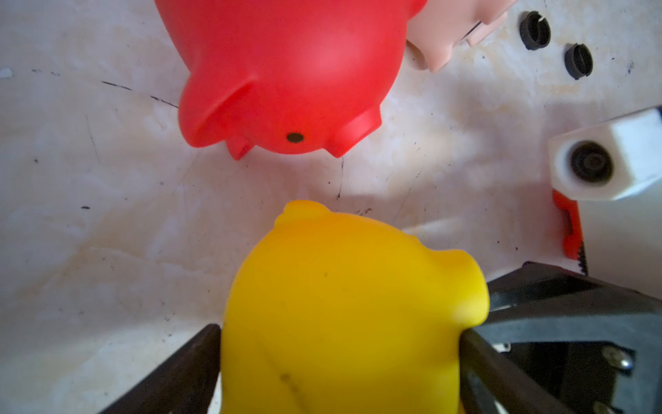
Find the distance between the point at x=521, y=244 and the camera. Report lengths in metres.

0.221

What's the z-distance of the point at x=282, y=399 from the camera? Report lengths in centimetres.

6.7

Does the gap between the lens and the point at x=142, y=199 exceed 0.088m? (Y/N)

Y

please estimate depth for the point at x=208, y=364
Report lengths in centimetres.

8.4

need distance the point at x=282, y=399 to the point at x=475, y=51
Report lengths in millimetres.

284

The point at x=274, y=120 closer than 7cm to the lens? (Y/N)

N

